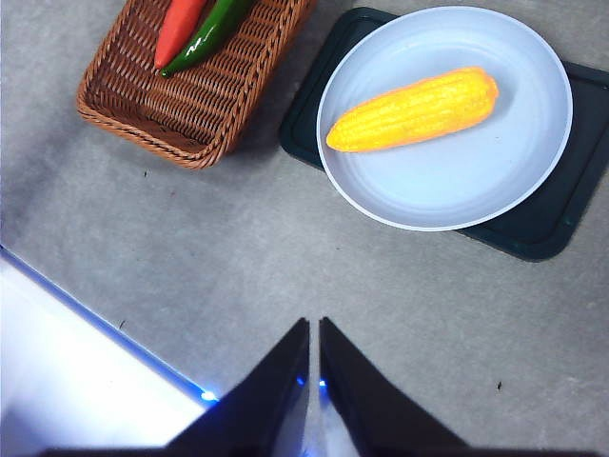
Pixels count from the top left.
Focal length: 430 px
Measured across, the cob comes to 44mm.
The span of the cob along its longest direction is 137mm.
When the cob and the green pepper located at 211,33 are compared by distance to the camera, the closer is the cob.
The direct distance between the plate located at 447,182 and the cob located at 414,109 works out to 67mm.
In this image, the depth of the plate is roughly 356mm.
